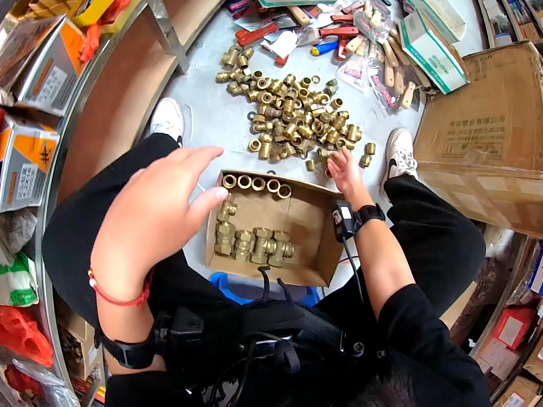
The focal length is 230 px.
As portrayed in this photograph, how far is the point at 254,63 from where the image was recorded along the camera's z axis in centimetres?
54.3

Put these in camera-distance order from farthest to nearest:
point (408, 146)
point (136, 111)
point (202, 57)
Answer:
point (408, 146)
point (202, 57)
point (136, 111)

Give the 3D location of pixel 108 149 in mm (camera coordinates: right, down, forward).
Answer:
(-372, -125, 411)

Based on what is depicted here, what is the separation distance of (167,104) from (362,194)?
1.626ft

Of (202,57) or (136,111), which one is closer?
(136,111)

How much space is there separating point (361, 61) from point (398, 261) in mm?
593

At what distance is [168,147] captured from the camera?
46.7 centimetres

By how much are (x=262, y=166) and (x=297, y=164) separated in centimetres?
9.2

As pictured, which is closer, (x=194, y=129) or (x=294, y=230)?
(x=194, y=129)

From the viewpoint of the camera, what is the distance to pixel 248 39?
494 millimetres

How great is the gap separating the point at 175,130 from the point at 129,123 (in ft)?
0.378

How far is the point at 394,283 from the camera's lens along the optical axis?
25.4 centimetres

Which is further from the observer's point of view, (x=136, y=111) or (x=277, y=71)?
(x=277, y=71)

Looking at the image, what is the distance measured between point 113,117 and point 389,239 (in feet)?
1.985

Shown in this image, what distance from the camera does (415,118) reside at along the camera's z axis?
0.619 meters

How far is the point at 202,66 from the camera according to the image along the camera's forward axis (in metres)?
0.516

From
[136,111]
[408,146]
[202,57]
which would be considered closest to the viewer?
[136,111]

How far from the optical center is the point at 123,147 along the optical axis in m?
0.411

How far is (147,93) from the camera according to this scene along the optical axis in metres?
0.409

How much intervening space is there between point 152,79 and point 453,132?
0.784 m

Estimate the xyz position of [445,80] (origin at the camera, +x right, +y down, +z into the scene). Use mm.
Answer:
(519, -376, 456)

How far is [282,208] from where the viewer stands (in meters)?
0.588

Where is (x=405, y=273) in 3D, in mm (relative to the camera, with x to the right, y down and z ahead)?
(183, 95, 260)
